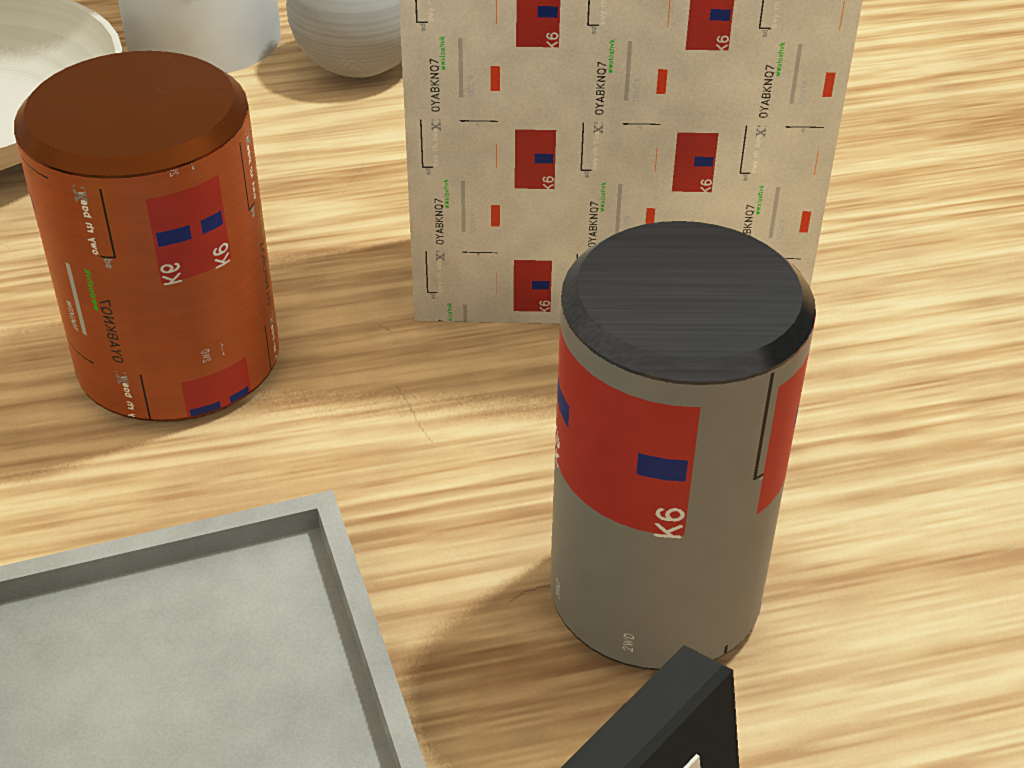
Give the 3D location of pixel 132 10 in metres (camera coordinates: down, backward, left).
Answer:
(-0.176, -0.679, 0.179)

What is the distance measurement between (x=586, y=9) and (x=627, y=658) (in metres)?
0.206

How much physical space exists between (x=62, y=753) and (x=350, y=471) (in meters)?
0.135

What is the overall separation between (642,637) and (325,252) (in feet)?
0.788

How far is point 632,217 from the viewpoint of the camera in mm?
519

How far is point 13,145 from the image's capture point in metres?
0.588

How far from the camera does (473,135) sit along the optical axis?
1.633 feet

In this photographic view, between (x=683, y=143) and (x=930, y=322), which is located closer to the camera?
(x=683, y=143)

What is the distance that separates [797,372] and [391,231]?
26.8 centimetres

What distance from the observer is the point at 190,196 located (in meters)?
0.451

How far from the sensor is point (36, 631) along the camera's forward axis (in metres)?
0.437

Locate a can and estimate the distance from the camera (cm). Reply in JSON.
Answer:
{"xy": [152, 231], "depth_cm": 45.3}

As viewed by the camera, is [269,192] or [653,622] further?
[269,192]

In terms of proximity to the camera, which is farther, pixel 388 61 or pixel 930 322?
pixel 388 61

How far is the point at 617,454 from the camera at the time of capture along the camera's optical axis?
14.75 inches

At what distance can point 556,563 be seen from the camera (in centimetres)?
43.1

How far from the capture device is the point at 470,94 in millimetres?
487

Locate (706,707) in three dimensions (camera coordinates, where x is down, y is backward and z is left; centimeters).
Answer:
(4.2, -18.7, -2.5)
